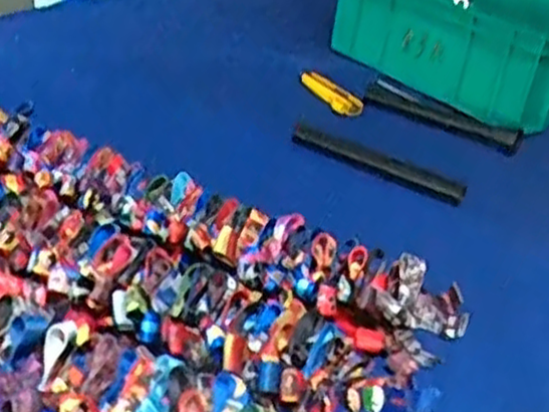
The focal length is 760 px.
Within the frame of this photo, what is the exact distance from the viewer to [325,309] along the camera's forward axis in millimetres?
596

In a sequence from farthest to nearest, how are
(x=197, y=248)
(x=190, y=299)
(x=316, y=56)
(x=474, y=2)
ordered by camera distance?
(x=474, y=2), (x=316, y=56), (x=197, y=248), (x=190, y=299)

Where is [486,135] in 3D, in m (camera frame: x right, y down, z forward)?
(0.269, -0.090, 0.962)

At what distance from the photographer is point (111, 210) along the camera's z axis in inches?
27.33

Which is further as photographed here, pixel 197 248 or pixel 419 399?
pixel 197 248

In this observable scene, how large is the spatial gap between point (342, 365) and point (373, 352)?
0.174ft

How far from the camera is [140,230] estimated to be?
66.7cm

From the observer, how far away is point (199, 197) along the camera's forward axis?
0.728 meters

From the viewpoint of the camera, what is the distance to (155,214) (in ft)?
2.207

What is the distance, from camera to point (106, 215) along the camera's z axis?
69.5 centimetres

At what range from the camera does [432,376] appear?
56.6 cm

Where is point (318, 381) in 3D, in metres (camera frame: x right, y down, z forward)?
(0.032, 0.125, 0.544)

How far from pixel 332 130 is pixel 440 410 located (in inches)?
23.25

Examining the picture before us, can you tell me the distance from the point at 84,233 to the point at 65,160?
0.151m

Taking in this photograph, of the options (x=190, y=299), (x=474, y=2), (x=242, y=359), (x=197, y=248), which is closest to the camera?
(x=242, y=359)

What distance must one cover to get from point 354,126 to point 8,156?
0.478m

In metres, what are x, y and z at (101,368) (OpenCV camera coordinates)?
(-0.115, 0.108, 0.511)

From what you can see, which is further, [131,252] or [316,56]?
[316,56]

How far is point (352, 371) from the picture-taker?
550 mm

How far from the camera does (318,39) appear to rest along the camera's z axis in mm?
1159

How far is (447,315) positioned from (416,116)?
0.449 metres

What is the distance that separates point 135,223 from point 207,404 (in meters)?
0.230

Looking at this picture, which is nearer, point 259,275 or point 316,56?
point 259,275
